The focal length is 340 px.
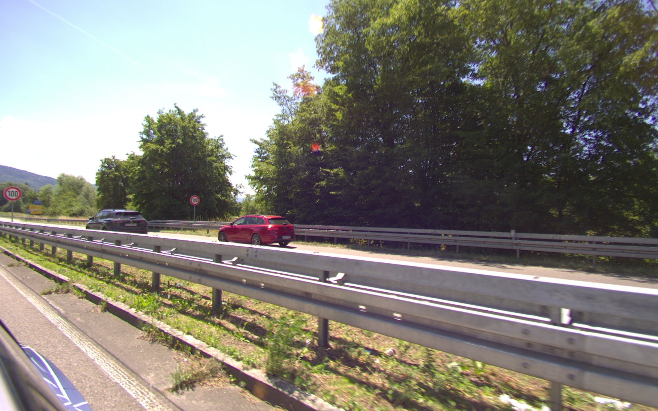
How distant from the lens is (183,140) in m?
33.4

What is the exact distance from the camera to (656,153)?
456 inches

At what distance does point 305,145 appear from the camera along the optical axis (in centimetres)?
2121

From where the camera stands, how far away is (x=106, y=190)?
149ft

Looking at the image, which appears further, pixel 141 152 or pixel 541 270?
pixel 141 152

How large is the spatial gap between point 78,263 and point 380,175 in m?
12.4

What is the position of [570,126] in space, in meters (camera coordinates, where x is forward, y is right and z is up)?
(14.43, 10.39, 3.21)

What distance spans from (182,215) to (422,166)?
982 inches

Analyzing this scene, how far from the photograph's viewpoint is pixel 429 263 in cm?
1135

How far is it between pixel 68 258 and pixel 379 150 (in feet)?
43.2

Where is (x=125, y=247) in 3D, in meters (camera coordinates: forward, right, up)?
(7.82, -4.54, -0.97)

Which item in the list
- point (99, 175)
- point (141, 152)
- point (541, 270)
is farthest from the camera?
point (99, 175)

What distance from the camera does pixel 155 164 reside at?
32.7 m

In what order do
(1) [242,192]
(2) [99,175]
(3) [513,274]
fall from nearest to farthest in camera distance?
(3) [513,274] → (1) [242,192] → (2) [99,175]

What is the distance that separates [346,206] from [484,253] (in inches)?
277

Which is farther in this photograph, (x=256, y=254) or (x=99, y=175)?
(x=99, y=175)

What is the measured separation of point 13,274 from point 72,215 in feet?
231

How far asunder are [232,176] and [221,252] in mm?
28045

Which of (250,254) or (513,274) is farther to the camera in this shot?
(250,254)

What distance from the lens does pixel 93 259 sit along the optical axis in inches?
413

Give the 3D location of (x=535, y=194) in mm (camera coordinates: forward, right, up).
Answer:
(13389, 8281, 361)

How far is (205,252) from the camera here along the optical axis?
1448 centimetres

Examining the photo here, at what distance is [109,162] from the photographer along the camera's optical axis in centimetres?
4618
